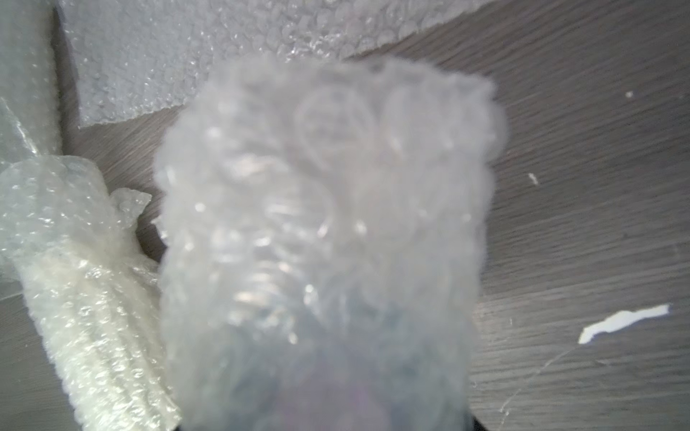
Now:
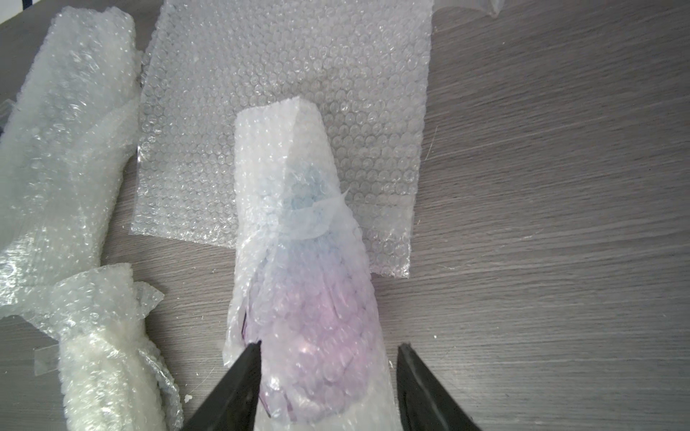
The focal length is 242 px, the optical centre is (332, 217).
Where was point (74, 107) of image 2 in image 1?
out of view
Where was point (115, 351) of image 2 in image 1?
[95, 268]
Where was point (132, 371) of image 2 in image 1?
[126, 292]
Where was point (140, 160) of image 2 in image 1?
[62, 7]
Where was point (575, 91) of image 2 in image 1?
out of view
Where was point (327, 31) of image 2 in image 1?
out of view
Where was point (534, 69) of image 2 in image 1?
out of view
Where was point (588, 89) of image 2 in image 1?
out of view
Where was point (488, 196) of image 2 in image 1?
out of view
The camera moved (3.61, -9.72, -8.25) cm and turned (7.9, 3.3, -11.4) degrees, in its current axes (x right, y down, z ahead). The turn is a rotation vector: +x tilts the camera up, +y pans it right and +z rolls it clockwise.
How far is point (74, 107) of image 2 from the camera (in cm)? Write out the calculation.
Match in image 1: out of view, so can't triangulate
Depth ~ 22.5 cm
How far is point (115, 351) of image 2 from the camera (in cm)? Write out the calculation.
Match in image 1: (95, 268)
Lens distortion: small, but non-square pixels can throw off triangulation
Depth ~ 22.2 cm
